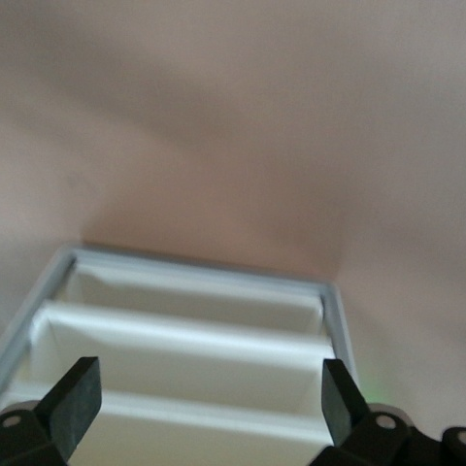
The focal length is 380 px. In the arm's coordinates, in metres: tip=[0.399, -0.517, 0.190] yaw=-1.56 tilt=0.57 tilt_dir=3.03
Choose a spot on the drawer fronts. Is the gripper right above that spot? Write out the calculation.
Drawer fronts: at (183, 339)
Where the gripper would land: (239, 169)
Gap right in the picture ≈ -0.045 m
Gap up in the picture ≈ -0.122 m
Picture right, in the arm's axes = (cos(yaw), sin(yaw)) = (cos(-1.56), sin(-1.56)) = (0.011, -1.000)
Picture up, in the arm's axes = (-sin(yaw), cos(yaw)) = (1.000, 0.011)
Move = gap right × picture right + gap up × picture up = -0.045 × (0.011, -1.000) + (-0.122) × (1.000, 0.011) = (-0.122, 0.044) m
Goal = tip + move = (0.399, -0.517) + (-0.122, 0.044) = (0.277, -0.473) m
Distance to move = √((-0.122)² + 0.044²) = 0.130 m
Lined up (within 0.02 m)? 0.130 ≥ 0.02, so no
